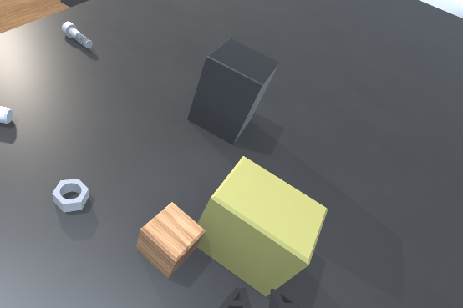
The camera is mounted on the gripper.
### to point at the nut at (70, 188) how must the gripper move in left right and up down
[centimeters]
The lateral and vertical move bringing the gripper in line with the nut at (70, 188) is 10.0 cm to the left and 3.7 cm up.

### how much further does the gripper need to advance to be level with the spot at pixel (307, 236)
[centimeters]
Measured along the approach axis, the fingertips are short of the spot at pixel (307, 236) by 1.1 cm.

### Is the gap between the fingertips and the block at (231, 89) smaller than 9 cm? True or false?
False.

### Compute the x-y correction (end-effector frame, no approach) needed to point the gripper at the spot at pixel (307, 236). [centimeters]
The planar move that aligns the end effector with the spot at pixel (307, 236) is 2.4 cm to the right and 2.5 cm up.

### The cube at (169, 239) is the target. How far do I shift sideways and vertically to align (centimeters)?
The gripper is lined up with the cube at (169, 239) once it moves 4.0 cm to the left and 2.1 cm up.

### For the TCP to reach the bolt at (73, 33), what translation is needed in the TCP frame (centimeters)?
The hand-frame displacement from the fingertips to the bolt at (73, 33) is 14.1 cm to the left, 14.5 cm up and 16.9 cm forward.

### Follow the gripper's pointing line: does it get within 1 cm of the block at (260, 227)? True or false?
False.

